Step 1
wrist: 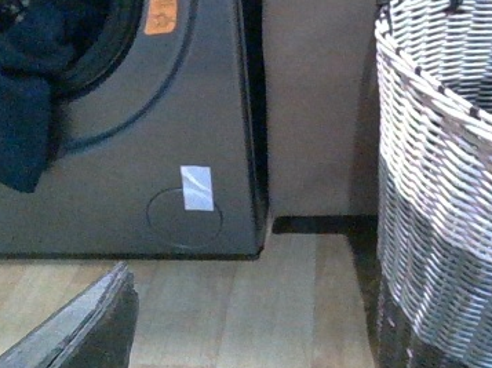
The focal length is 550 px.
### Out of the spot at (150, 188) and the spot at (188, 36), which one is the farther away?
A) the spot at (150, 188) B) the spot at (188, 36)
A

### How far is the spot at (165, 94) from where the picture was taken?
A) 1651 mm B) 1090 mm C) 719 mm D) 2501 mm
C

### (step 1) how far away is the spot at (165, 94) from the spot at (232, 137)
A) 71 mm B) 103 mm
B

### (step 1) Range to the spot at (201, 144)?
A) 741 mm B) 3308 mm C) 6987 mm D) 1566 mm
A

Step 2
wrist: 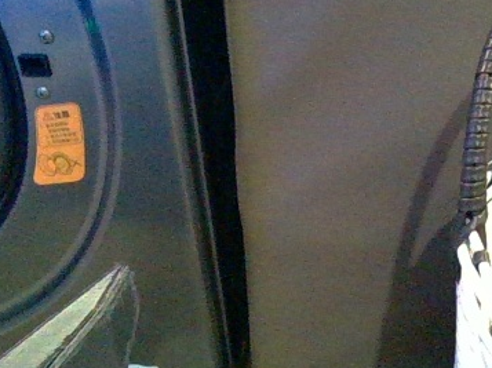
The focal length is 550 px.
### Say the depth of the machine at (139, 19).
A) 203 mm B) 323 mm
B

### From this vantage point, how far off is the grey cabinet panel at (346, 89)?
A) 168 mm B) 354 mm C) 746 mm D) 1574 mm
B

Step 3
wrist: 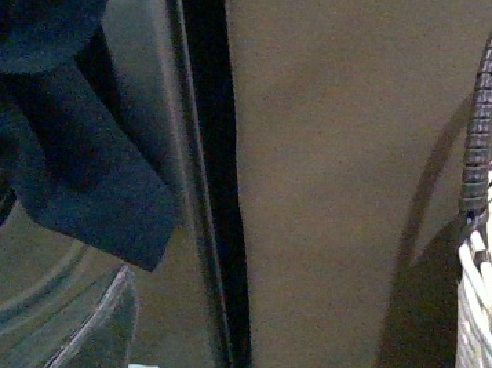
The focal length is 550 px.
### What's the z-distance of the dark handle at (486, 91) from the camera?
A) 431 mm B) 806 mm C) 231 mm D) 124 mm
C

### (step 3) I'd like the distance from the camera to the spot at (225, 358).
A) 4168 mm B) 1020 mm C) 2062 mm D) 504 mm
D

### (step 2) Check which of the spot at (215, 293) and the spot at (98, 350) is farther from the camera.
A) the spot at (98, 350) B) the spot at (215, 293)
B

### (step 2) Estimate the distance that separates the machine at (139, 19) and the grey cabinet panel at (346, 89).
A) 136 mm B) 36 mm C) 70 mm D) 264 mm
A

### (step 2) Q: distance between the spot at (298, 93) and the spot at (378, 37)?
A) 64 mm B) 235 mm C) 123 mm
A

